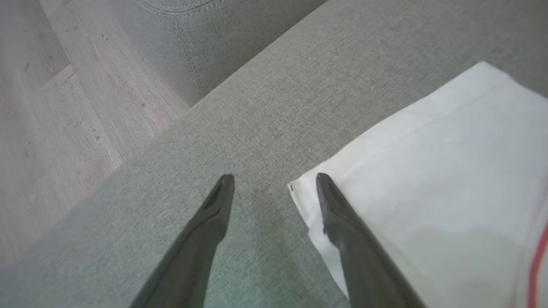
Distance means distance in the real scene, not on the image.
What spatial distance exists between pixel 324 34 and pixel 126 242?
0.20 m

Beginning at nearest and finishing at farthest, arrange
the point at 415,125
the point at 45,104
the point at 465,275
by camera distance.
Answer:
the point at 465,275 < the point at 415,125 < the point at 45,104

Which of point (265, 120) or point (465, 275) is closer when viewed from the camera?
point (465, 275)

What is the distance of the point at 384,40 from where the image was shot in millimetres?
137

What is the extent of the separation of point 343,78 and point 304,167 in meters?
0.07

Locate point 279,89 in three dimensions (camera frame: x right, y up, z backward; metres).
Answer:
(0.004, 0.050, -0.142)

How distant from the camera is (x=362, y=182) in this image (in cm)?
10.8

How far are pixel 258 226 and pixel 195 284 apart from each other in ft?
0.18

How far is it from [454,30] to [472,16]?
0.062 ft

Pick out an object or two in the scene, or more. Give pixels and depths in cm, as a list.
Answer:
- white sleeve (427, 170): 10.2 cm

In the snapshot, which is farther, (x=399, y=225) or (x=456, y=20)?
(x=456, y=20)

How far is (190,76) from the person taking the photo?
27.6 cm

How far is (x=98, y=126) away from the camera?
58.5 cm

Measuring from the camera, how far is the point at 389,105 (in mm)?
122

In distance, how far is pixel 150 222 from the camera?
12.8 cm

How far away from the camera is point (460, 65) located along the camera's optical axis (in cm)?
12.1

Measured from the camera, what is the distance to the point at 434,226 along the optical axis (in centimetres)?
9.5

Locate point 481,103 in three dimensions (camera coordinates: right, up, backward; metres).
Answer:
(0.114, 0.033, -0.109)
